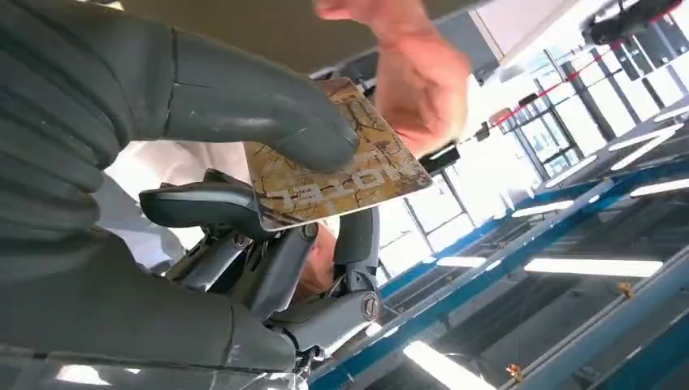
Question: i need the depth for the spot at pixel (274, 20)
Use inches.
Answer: 12.9 inches

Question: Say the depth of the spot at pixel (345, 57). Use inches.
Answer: 12.1 inches

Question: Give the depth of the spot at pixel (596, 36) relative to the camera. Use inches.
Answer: 24.9 inches

